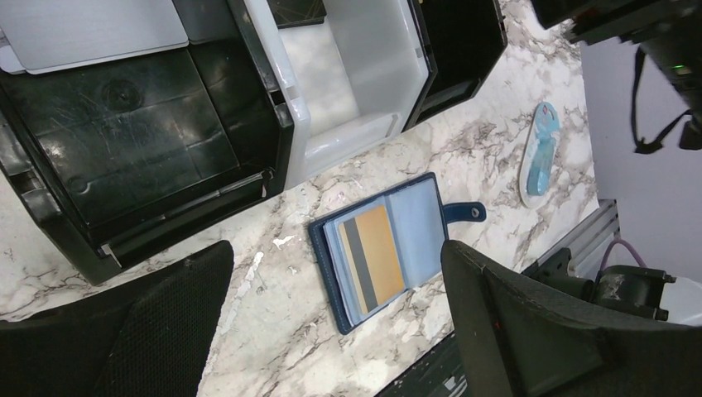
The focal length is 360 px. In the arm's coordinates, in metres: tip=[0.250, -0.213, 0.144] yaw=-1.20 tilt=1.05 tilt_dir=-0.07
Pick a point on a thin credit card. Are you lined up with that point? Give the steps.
Thin credit card: pixel (364, 231)
Where the gripper would land if lowered vertically: (230, 232)
Gap right in the picture ≈ 0.114 m
Gap up in the picture ≈ -0.002 m
Picture right, in the arm's axes = (cos(yaw), sin(yaw)) = (cos(-1.20), sin(-1.20)) = (0.362, -0.932)
Picture up, in the arm's axes = (-sin(yaw), cos(yaw)) = (0.932, 0.362)
Move = gap right × picture right + gap up × picture up = 0.114 × (0.362, -0.932) + (-0.002) × (0.932, 0.362) = (0.039, -0.107) m
Goal = tip + move = (0.250, -0.213) + (0.039, -0.107) = (0.289, -0.320) m
Distance to move = √(0.039² + (-0.107)²) = 0.114 m
Lined up (within 0.02 m)? 0.114 ≥ 0.02, so no
